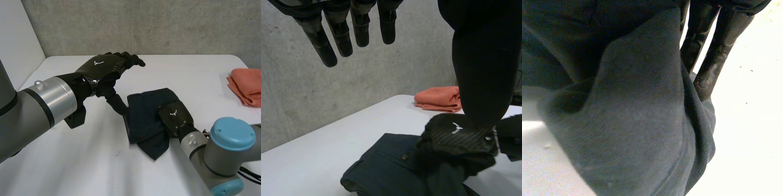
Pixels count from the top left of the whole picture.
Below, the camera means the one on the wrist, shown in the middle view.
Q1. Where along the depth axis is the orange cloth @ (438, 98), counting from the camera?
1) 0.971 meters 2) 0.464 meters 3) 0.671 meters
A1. 3

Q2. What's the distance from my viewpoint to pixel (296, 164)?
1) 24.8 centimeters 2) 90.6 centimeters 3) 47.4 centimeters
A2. 3

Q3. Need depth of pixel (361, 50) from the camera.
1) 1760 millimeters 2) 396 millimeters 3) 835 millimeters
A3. 3

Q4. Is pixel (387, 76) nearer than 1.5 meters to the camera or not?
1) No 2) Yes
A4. 2

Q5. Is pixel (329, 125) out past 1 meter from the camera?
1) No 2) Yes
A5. 1

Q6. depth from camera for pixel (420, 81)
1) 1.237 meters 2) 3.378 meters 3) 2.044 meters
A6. 1

